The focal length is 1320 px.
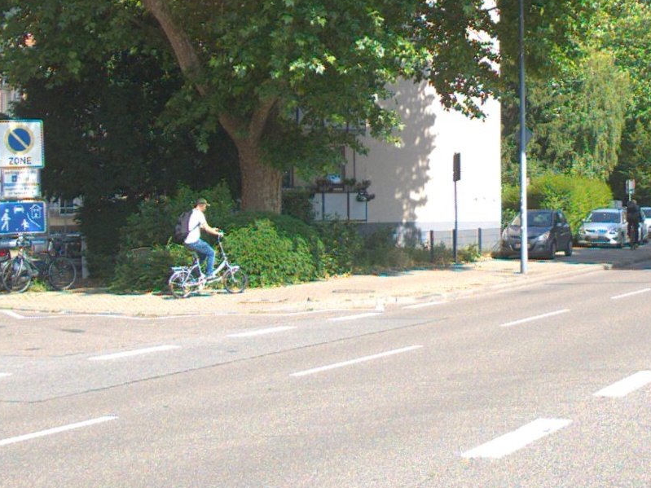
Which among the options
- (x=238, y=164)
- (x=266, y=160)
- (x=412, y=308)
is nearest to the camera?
(x=412, y=308)

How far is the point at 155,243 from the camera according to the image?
29.9 metres

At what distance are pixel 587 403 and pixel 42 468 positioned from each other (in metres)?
4.18

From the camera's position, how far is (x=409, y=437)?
29.0 ft

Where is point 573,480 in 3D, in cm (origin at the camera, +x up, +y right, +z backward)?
(-126, 139, -736)

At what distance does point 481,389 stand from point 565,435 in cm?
244

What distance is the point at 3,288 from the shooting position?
96.9ft

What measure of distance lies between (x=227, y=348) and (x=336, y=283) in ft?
38.2

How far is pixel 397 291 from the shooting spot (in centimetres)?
2604

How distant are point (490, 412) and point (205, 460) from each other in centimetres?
252

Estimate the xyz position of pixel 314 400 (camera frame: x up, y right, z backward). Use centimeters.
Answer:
(-122, -8, -1085)

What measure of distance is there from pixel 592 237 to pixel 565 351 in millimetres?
38409

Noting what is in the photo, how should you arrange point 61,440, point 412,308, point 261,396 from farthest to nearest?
point 412,308
point 261,396
point 61,440

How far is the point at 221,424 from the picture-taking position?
9.67 m

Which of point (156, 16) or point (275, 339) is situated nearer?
point (275, 339)

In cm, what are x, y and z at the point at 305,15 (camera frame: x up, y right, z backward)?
(407, -37, -2448)

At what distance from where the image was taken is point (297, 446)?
8.81 m

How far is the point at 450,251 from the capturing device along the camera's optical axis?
40.0 meters

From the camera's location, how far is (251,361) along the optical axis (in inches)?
564

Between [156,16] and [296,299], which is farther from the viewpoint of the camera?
[156,16]

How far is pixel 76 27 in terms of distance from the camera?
99.3 feet

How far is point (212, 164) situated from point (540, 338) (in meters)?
19.2

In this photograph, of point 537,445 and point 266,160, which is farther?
point 266,160
